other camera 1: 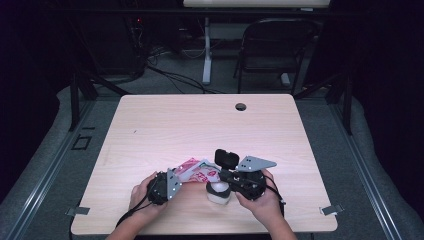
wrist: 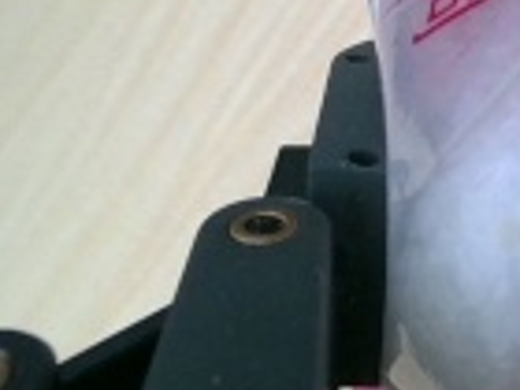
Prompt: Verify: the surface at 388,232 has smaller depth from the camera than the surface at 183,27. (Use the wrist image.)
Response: yes

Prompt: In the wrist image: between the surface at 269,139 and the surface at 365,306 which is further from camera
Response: the surface at 269,139

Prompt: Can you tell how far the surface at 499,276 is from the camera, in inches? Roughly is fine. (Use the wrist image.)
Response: roughly 3 inches

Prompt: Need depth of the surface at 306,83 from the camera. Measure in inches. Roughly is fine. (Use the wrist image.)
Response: roughly 9 inches

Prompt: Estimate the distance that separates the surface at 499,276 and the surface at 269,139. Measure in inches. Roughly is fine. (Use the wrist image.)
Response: roughly 6 inches

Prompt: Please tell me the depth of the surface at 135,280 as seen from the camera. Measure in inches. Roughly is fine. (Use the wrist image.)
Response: roughly 9 inches

